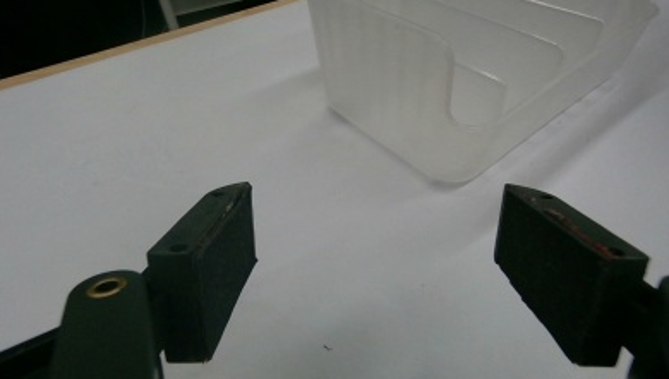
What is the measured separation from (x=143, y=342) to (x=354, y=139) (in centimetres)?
21.6

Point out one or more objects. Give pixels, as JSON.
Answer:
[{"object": "container", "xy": [481, 66]}]

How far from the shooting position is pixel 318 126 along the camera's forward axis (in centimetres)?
27.0

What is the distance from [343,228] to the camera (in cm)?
20.6

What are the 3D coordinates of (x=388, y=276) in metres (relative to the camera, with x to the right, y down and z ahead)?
(0.027, 0.043, 0.184)

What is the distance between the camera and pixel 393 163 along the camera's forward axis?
9.44 inches

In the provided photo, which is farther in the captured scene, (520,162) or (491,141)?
(520,162)

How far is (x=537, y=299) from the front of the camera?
0.085 m

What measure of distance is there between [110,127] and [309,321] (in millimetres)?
220

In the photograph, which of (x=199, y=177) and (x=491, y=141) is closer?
(x=491, y=141)

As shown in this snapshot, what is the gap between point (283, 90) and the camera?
0.306m

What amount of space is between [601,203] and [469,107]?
3.72 inches

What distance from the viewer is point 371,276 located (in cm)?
18.5

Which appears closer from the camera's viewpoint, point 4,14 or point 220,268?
point 220,268

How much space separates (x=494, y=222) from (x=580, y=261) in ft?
0.457

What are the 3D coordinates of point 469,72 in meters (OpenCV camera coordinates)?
(0.071, -0.062, 0.196)

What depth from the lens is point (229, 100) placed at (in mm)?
299

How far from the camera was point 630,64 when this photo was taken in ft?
1.018
